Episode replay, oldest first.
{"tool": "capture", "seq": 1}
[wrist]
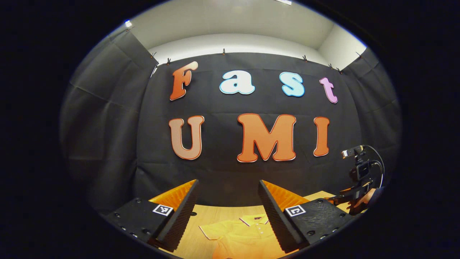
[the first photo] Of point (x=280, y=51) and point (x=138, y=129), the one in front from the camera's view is point (x=138, y=129).
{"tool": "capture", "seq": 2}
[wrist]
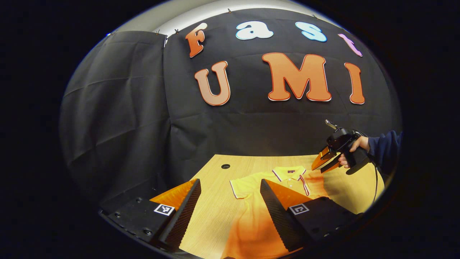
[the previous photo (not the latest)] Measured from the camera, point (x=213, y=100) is 71.3 centimetres away.
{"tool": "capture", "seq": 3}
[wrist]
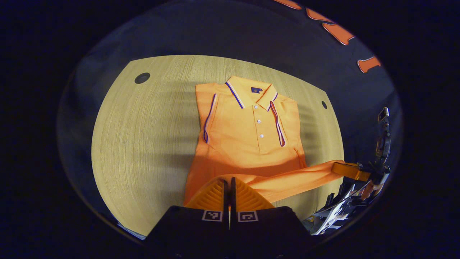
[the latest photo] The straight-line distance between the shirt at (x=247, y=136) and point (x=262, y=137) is 4.3 centimetres.
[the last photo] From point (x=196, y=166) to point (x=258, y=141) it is 17.3 centimetres.
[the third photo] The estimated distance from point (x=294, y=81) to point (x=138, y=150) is 67.1 centimetres.
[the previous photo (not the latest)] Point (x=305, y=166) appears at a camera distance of 52.2 centimetres.
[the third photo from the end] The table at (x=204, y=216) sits 50.8 centimetres from the camera.
